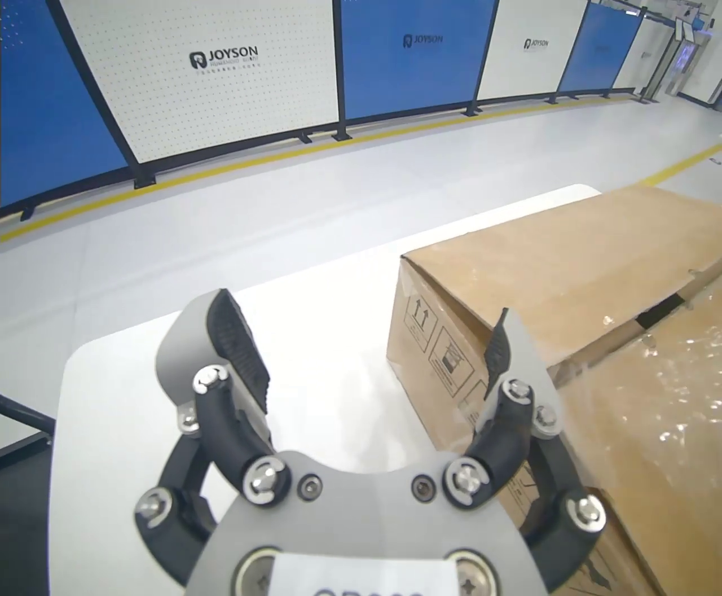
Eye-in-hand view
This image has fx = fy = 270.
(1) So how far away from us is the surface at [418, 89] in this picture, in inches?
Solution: 89.5in
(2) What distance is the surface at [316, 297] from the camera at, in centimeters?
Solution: 37.5cm
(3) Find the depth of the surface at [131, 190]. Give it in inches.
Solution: 65.3in
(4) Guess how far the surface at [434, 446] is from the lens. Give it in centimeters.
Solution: 25.9cm
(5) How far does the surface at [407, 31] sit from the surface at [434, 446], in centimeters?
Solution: 270.0cm
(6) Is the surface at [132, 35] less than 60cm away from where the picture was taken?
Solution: No
